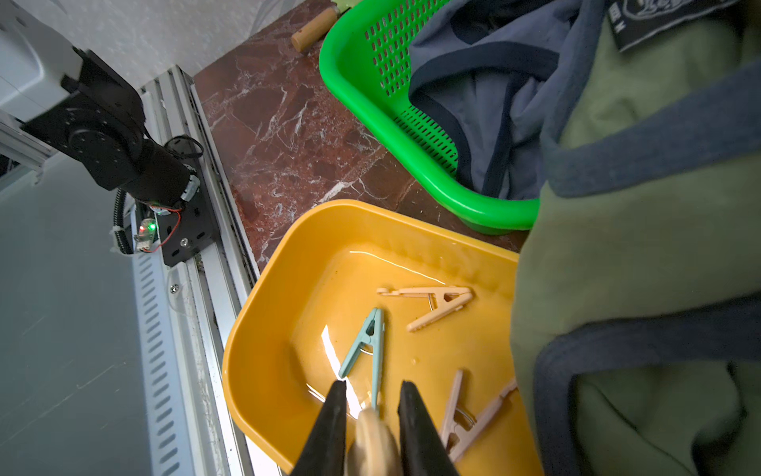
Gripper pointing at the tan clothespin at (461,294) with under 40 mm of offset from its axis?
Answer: No
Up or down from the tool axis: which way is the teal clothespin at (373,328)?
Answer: Down
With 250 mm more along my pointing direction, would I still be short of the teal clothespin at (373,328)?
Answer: No
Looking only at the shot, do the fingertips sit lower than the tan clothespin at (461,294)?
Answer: Yes
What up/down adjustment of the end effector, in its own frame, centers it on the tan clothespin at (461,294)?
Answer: Down 44 mm
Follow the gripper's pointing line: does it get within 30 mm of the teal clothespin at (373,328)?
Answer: No
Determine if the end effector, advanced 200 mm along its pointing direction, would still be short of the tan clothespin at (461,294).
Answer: No
